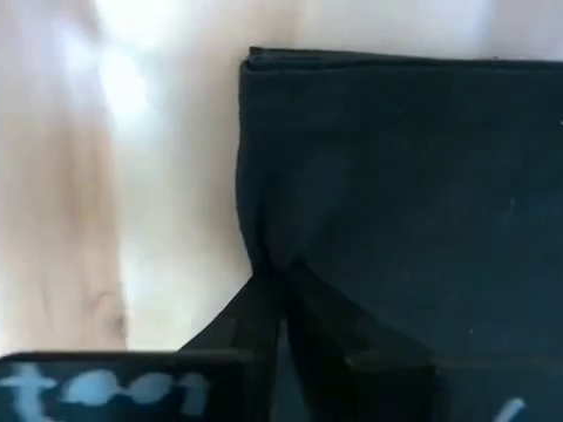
Which is more close to camera, the spot at pixel [151, 315] or the spot at pixel [312, 337]? spot at pixel [312, 337]
Which is more close to camera, the spot at pixel [434, 240] or the spot at pixel [341, 299]? spot at pixel [341, 299]
Which is more close to camera, the spot at pixel [242, 347] or the spot at pixel [9, 338]? spot at pixel [242, 347]
